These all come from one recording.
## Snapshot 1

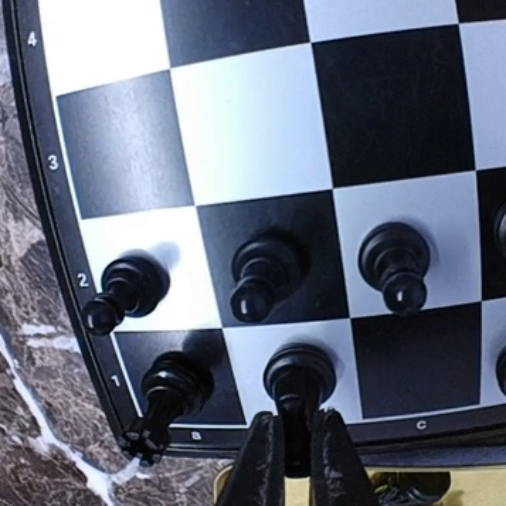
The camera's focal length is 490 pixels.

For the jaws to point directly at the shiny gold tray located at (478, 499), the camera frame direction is down.
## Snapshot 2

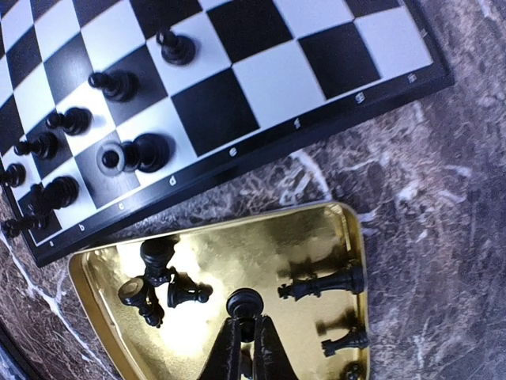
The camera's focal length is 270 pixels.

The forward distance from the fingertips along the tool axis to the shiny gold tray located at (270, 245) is 55mm.
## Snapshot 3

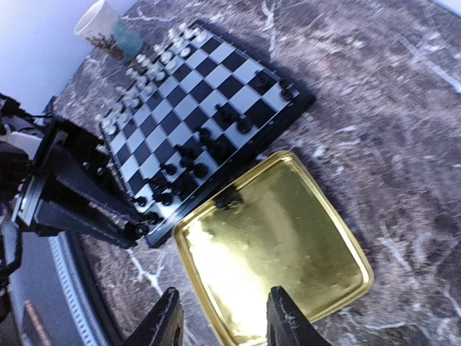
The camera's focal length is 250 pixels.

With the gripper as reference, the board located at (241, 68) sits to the right.
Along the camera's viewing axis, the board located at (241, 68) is 314mm out.
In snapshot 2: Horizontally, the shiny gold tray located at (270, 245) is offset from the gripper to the right.
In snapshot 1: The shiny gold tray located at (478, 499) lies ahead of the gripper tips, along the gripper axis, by 16mm.
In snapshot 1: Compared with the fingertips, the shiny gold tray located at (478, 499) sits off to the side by 65mm right.
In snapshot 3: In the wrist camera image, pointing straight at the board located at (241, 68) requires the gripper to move up.
